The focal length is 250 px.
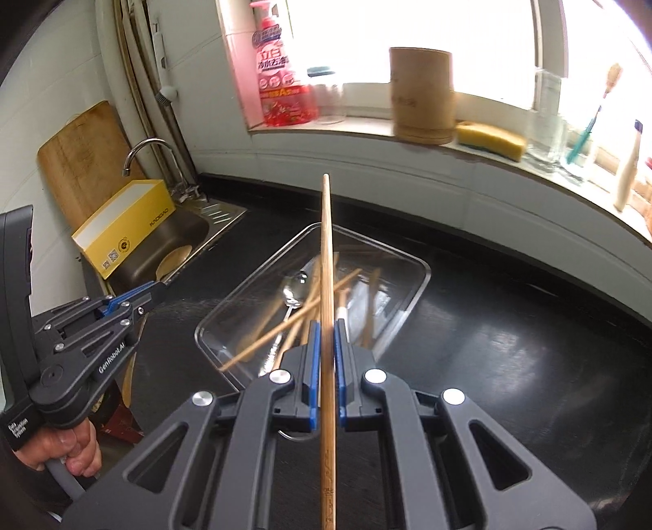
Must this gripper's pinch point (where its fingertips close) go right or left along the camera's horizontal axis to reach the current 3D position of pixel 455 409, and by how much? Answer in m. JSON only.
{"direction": "right", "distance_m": 0.035}

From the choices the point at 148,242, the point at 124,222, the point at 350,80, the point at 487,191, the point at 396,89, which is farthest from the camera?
the point at 148,242

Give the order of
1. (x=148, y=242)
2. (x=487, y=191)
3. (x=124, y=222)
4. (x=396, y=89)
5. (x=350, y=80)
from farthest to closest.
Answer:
1. (x=148, y=242)
2. (x=124, y=222)
3. (x=350, y=80)
4. (x=487, y=191)
5. (x=396, y=89)

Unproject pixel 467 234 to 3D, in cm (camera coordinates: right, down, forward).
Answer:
(22.2, -5.4, 35.3)

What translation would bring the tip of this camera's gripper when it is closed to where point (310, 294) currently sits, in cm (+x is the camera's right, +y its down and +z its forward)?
(-2.5, 0.1, 21.7)

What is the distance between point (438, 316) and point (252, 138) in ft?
1.643

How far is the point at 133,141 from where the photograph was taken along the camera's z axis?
617mm

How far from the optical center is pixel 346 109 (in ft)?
1.322

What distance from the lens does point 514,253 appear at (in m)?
0.313

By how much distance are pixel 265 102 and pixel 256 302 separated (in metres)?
0.376

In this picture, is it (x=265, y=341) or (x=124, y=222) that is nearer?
(x=265, y=341)

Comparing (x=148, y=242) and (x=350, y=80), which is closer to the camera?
(x=350, y=80)

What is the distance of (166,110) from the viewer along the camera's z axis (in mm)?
531

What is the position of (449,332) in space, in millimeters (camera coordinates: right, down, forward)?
(158, 84, 291)

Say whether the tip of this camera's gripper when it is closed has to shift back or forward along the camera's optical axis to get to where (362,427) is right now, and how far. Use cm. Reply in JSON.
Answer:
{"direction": "back", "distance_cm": 6.7}

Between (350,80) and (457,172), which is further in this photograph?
(350,80)

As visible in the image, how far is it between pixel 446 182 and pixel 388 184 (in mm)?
97

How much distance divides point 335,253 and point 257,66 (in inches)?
15.44

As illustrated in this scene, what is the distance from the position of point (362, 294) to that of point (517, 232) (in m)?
0.259

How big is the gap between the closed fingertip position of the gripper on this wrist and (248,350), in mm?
205

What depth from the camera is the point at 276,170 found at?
1.675 ft

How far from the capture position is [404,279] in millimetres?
343

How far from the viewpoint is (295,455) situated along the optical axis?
0.705 feet

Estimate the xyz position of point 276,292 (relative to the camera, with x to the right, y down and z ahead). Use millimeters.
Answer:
(-76, 37, 367)

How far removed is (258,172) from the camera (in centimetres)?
54.9

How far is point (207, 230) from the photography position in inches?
20.57

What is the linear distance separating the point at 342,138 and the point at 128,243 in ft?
1.913
